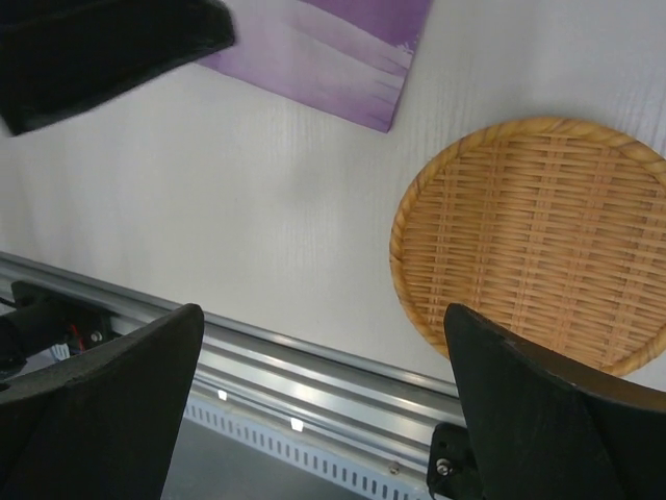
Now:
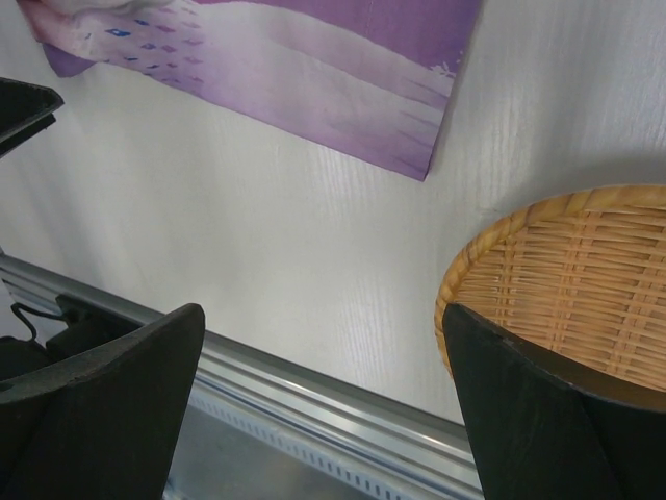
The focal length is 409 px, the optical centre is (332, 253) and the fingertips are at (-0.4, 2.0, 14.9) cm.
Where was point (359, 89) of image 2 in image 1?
[345, 63]
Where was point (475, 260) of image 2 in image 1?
[422, 189]
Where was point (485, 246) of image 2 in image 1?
[430, 175]
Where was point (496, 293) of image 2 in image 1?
[438, 220]
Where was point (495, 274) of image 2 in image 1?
[437, 202]
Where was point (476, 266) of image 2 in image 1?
[422, 194]
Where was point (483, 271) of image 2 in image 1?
[428, 199]
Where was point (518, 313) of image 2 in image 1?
[454, 238]
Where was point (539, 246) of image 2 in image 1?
[468, 174]
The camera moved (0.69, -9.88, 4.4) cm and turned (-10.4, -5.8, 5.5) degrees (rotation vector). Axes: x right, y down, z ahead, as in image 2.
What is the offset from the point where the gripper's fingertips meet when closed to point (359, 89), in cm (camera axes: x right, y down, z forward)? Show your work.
Match in image 1: (345, 63)
Lens distortion: small
With the camera's turn undone = (345, 63) rotated by (10.4, 5.8, -5.5) degrees = (366, -41)
Disparity in y = -41 - 89 = -130 px
Pixels from centre = -41 - 253 = -294 px
Depth = (focal length · move down - pixels from centre · move ahead) / disparity = (409 · (-9.88) - (-294) · 4.4) / (-130) = (-4040.92 - (-1293.6)) / (-130) = -2747.32 / (-130) = 21.1 cm
Right of the camera = (x - centre x) · depth / focal length = (359 - 332) · 21.1 / 409 = 1.4 cm
Down from the camera = (y - centre y) · depth / focal length = (89 - 253) · 21.1 / 409 = -8.5 cm
Offset = (right, down, depth) - fingertips = (1.4, -8.5, 21.1) - (-0.4, 2.0, 14.9) = (1.8, -10.5, 6.2) cm
Is that point where the fingertips would close? no
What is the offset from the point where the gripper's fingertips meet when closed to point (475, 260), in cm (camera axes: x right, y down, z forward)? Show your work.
Match in image 1: (422, 189)
Lens distortion: small
With the camera's turn undone = (422, 189) rotated by (10.4, 5.8, -5.5) degrees = (461, 96)
Disparity in y = 96 - 260 = -164 px
Pixels from centre = 96 - 253 = -157 px
Depth = (focal length · move down - pixels from centre · move ahead) / disparity = (409 · (-9.88) - (-157) · 4.4) / (-164) = (-4040.92 - (-690.8)) / (-164) = -3350.12 / (-164) = 20.4 cm
Right of the camera = (x - centre x) · depth / focal length = (475 - 332) · 20.4 / 409 = 7.1 cm
Down from the camera = (y - centre y) · depth / focal length = (260 - 253) · 20.4 / 409 = 0.3 cm
Offset = (right, down, depth) - fingertips = (7.1, 0.3, 20.4) - (-0.4, 2.0, 14.9) = (7.5, -1.7, 5.5) cm
Is that point where the fingertips would close? no
